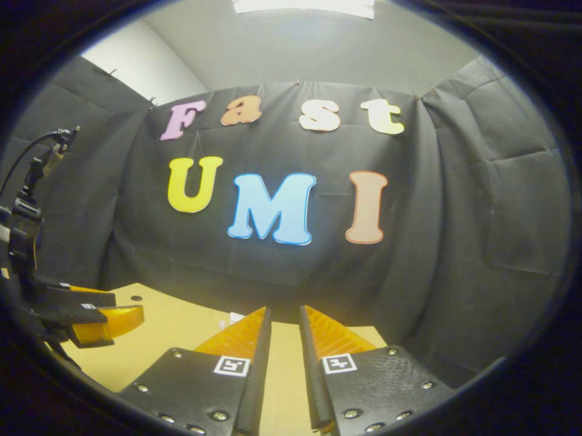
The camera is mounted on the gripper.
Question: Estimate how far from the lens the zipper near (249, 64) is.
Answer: Not in this picture

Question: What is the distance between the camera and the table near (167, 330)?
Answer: Roughly 0.420m

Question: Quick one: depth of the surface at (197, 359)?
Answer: Roughly 0.057m

